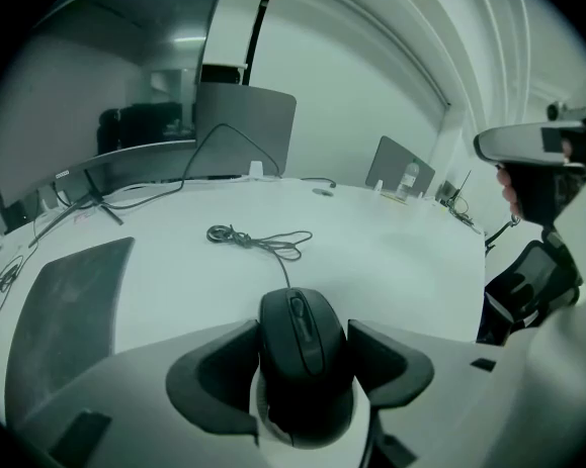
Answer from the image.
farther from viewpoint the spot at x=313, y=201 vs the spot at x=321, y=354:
the spot at x=313, y=201
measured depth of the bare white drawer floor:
bare white drawer floor not found
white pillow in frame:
no
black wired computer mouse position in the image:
x=302, y=345
